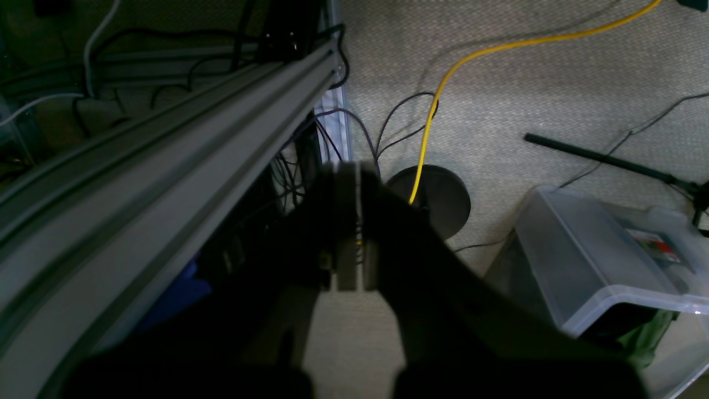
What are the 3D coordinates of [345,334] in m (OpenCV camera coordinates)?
(-0.038, 0.525, 1.186)

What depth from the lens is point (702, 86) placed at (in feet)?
1.824

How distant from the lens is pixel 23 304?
9.8cm

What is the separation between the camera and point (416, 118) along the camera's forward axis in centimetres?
66.3

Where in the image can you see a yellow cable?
[443,83]

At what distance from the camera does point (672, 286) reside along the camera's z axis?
473 millimetres

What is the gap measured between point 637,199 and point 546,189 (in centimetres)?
21.1

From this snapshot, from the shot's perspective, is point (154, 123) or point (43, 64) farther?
point (43, 64)

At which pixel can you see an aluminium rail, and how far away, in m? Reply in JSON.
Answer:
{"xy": [183, 160], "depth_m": 0.165}

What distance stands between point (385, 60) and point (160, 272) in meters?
0.573

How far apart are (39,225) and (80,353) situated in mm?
50

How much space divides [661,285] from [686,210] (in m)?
0.380

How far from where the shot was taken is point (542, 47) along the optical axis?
55.8 centimetres

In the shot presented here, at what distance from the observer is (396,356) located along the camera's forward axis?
1.236m

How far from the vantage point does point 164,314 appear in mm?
145

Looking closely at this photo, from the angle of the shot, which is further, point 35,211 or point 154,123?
point 154,123

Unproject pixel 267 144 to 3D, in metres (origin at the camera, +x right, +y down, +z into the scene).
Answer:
(-0.078, -0.050, 0.270)

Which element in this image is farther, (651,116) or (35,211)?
(651,116)

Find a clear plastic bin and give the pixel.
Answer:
(598, 266)

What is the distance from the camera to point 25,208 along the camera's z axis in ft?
0.360
